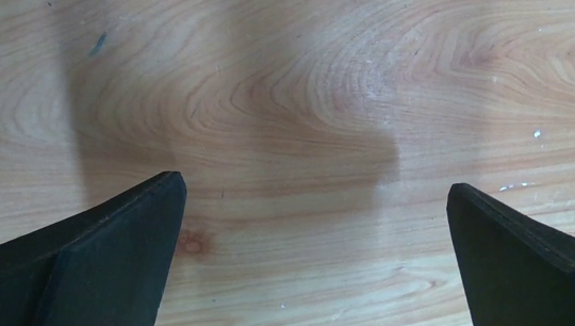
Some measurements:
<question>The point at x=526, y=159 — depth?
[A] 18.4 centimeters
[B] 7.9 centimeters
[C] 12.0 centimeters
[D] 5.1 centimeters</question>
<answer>A</answer>
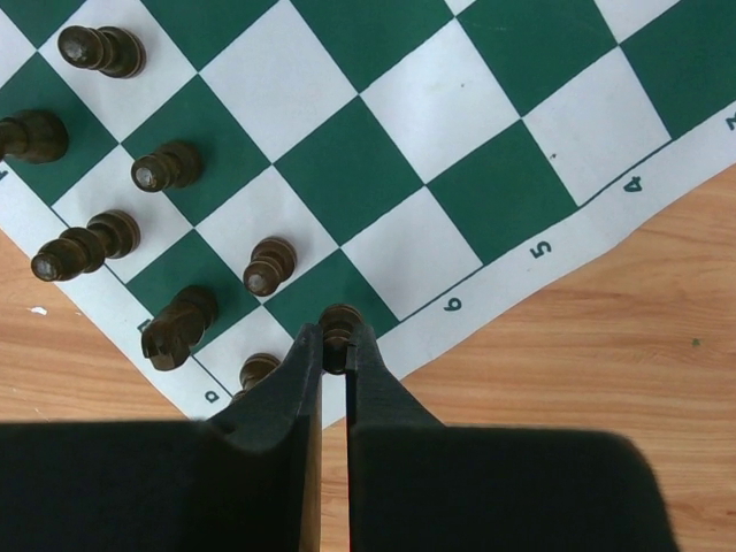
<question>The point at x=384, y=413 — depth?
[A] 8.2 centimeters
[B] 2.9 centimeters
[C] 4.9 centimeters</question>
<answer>A</answer>
